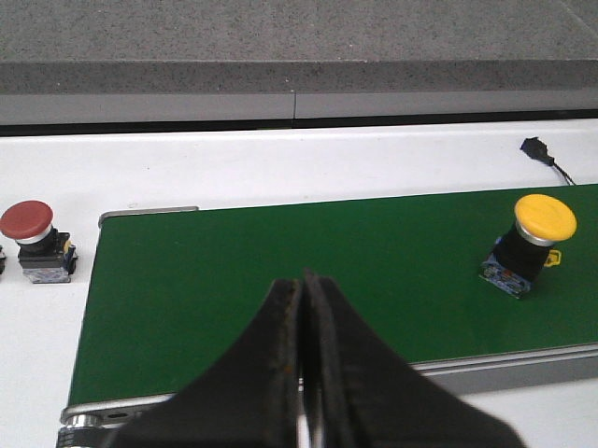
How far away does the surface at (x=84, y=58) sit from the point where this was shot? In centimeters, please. 47.8 cm
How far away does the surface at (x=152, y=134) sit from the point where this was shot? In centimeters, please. 55.0 cm
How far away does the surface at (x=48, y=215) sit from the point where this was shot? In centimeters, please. 36.8 cm
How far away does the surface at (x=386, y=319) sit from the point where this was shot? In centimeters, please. 32.6 cm
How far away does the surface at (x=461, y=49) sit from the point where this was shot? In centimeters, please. 53.2 cm
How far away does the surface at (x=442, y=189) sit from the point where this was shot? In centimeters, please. 51.5 cm
